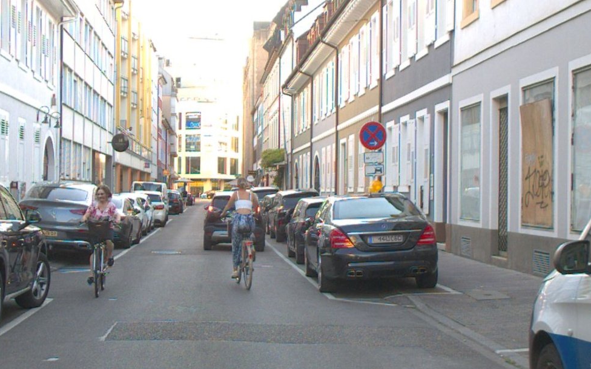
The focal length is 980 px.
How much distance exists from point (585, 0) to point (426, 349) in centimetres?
727

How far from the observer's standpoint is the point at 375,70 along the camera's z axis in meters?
34.9

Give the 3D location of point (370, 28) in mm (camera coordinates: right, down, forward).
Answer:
(2676, -5281, 34959)

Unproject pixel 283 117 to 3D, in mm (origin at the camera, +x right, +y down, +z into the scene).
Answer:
(-920, -4856, 74629)

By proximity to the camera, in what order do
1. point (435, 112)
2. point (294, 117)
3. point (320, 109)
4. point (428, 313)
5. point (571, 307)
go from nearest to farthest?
point (571, 307)
point (428, 313)
point (435, 112)
point (320, 109)
point (294, 117)

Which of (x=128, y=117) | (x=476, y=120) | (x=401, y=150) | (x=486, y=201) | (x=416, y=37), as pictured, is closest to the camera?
(x=486, y=201)

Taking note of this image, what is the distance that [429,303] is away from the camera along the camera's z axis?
46.4 ft

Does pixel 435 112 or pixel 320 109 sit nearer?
pixel 435 112

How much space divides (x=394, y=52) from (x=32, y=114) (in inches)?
467

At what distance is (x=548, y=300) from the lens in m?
6.23

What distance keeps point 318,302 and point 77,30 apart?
102 feet

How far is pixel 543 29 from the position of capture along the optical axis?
16942 mm

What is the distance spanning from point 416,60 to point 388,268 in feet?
44.3

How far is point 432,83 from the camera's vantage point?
82.8 ft

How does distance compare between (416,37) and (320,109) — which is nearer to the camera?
(416,37)

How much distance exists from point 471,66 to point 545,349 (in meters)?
15.8

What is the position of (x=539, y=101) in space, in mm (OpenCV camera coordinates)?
(4148, -1345, 16954)

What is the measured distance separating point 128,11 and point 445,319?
62972 millimetres

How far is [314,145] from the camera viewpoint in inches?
2117

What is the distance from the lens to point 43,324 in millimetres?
11294

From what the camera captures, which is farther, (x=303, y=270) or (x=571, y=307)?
(x=303, y=270)

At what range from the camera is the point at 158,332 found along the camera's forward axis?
10.6m

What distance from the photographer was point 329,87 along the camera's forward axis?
4766 cm
